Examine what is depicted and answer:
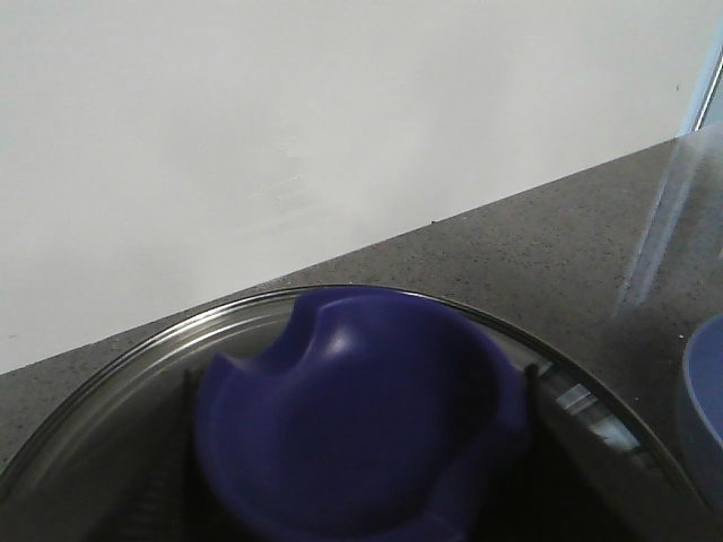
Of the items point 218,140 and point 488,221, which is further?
point 488,221

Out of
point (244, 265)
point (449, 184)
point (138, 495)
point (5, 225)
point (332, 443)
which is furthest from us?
point (449, 184)

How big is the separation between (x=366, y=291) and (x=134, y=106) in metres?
0.25

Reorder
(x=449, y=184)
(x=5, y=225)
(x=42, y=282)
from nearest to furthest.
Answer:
(x=5, y=225) < (x=42, y=282) < (x=449, y=184)

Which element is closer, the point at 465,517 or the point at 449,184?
the point at 465,517

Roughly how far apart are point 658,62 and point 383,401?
22.68 inches

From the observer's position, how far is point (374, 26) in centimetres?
37.6

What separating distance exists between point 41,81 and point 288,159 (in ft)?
0.51

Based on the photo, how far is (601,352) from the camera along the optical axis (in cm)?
38.2

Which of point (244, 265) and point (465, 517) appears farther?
point (244, 265)

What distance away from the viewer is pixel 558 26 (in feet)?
1.52

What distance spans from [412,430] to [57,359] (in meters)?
0.33

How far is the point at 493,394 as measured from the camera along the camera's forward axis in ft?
0.36

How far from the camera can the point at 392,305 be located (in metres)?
0.13

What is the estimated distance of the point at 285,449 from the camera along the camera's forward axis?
107mm

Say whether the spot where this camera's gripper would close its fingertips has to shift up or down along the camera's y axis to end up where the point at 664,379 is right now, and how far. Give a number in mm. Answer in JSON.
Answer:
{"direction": "down", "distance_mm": 52}

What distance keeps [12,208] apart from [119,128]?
0.07 m

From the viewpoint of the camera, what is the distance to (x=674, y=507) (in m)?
0.07

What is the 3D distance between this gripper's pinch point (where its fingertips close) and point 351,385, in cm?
0.5

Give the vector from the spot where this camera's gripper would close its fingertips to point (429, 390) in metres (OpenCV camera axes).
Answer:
(0.015, -0.003, 0.003)

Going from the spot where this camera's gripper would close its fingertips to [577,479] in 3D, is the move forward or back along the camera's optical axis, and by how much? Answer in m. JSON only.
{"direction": "back", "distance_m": 0.028}

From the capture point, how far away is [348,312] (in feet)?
0.41

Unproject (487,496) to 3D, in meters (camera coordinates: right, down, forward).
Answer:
(0.021, 0.041, 0.093)

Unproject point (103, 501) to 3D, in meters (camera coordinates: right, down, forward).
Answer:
(-0.034, 0.033, 0.074)

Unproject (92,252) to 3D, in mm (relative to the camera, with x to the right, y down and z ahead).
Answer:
(-168, 2, 349)

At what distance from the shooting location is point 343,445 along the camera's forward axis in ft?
0.36
